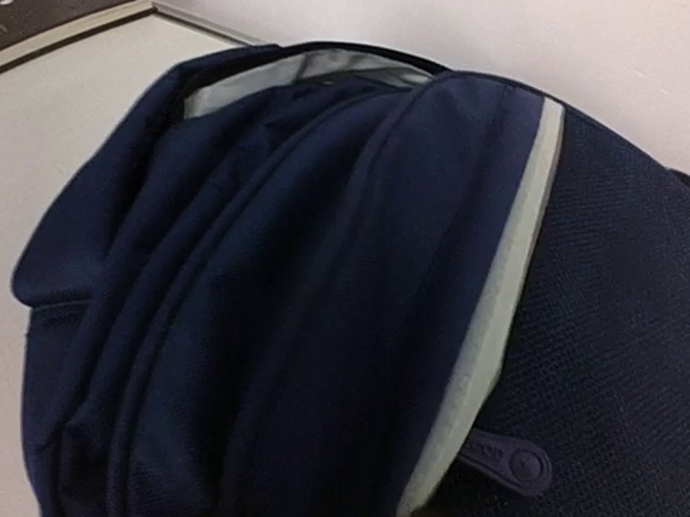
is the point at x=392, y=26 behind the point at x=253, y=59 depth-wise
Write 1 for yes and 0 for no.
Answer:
1
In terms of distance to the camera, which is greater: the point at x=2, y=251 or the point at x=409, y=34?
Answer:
The more distant is the point at x=409, y=34.
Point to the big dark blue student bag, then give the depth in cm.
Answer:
x=317, y=368, 10.6 centimeters
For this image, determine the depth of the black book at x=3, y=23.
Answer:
That's 25.3 centimeters.
